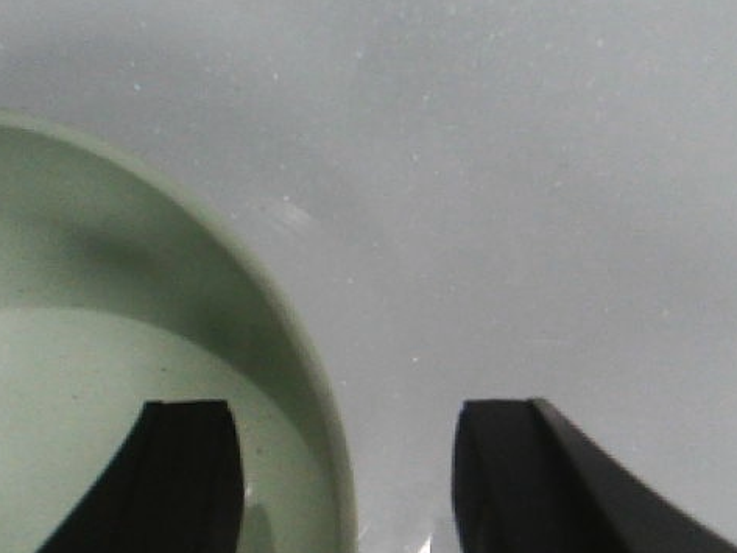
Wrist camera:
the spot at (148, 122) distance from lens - 17.9 cm
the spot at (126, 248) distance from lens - 16.6 cm
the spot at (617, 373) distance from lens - 17.1 cm
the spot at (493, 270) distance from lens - 17.3 cm
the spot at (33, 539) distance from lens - 17.4 cm
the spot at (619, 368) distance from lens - 17.1 cm
